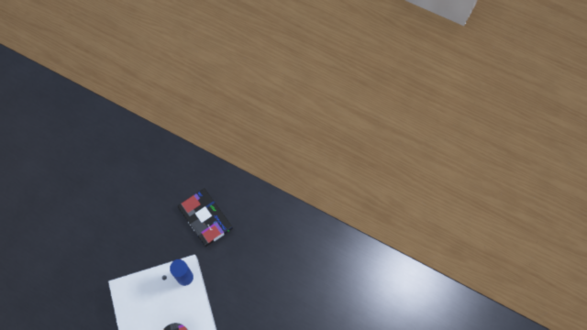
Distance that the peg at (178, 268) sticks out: 45 mm
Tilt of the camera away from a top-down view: 23 degrees
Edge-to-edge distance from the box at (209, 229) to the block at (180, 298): 16 mm
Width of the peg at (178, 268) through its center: 19 mm
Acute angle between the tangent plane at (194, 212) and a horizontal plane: 0 degrees
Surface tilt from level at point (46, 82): 0 degrees
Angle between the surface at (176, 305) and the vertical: 90 degrees
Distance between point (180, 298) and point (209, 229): 87 mm
